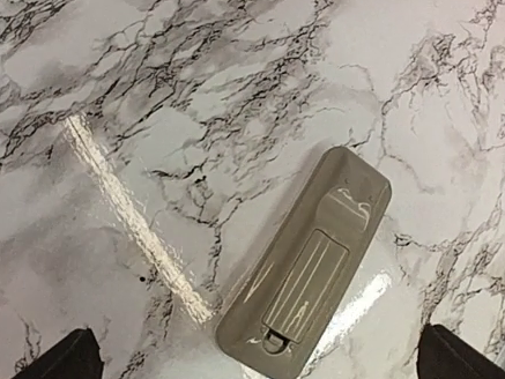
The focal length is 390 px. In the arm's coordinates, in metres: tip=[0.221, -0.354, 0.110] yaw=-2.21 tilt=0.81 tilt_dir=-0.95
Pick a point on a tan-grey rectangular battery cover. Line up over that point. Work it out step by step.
Tan-grey rectangular battery cover: at (272, 328)
Going straight down, the gripper lands at: (197, 322)
Gap right in the picture: about 0.032 m
Gap up in the picture: about -0.001 m
Picture right, in the arm's axes = (cos(yaw), sin(yaw)) = (cos(-2.21), sin(-2.21)) = (-0.597, -0.803)
Picture up, in the arm's axes = (-sin(yaw), cos(yaw)) = (0.803, -0.597)
Move = gap right * picture right + gap up * picture up = 0.032 * (-0.597, -0.803) + (-0.001) * (0.803, -0.597) = (-0.020, -0.025) m
Target = tip + move = (0.221, -0.354) + (-0.020, -0.025) = (0.201, -0.379) m
Length of the move = sqrt((-0.020)^2 + (-0.025)^2) = 0.032 m
Lined up before the move (within 0.02 m)? 0.032 >= 0.02, so no
